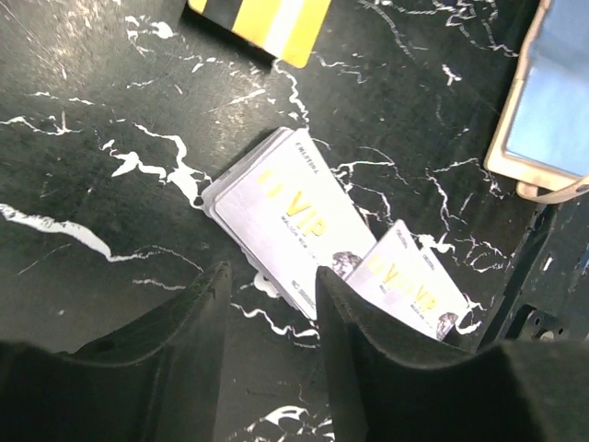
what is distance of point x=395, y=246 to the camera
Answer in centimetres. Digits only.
23.5
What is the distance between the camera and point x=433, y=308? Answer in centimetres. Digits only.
27.4
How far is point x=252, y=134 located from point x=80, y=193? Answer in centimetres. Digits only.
8.1
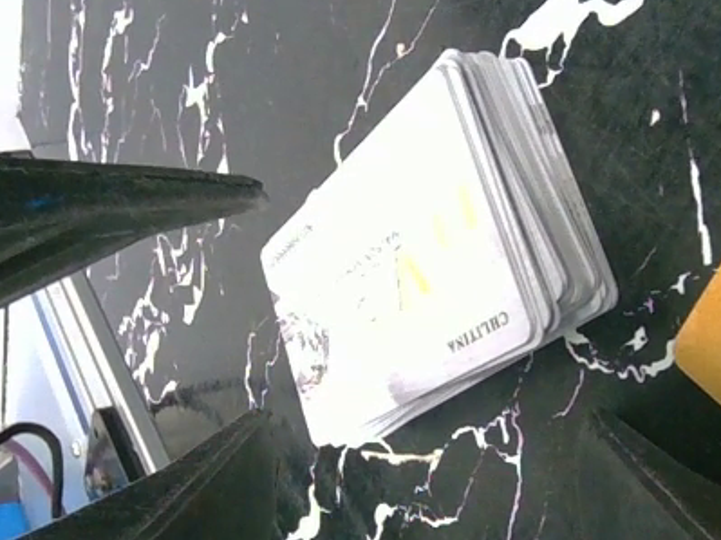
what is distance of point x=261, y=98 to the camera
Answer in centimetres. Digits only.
24.9
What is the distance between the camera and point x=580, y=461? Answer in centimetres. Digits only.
14.3
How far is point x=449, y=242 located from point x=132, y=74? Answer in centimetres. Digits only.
23.6
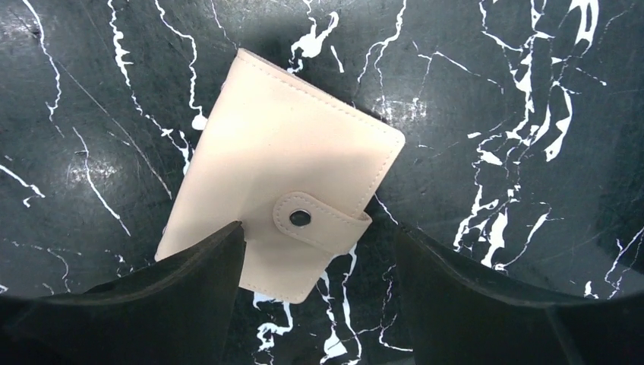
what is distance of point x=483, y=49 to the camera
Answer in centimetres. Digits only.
14.0
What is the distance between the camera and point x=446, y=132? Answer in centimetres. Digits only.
15.4
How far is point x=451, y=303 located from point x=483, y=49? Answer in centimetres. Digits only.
11.1
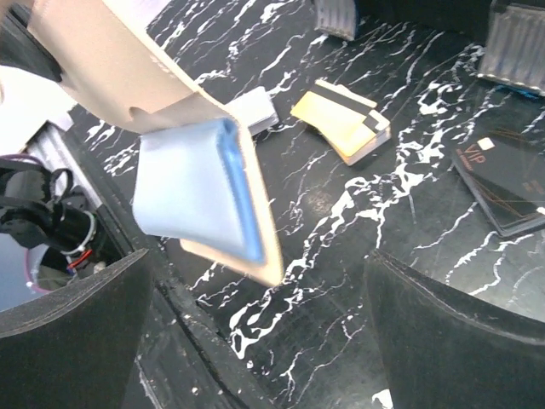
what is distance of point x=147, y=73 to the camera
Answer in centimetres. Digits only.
14.3
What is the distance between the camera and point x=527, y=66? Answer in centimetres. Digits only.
32.8
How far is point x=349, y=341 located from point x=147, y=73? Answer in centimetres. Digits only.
27.4
